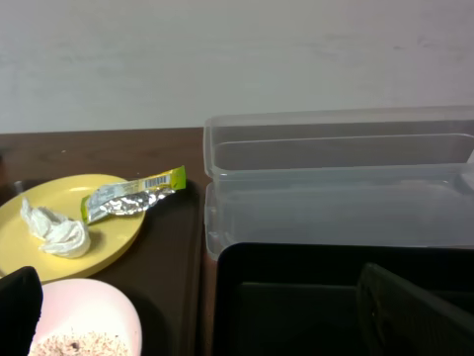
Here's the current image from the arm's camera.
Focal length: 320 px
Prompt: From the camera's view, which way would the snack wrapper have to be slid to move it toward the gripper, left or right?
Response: right

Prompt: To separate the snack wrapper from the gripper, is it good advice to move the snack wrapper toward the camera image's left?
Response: yes

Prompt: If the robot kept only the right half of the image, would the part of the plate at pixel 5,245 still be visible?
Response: no

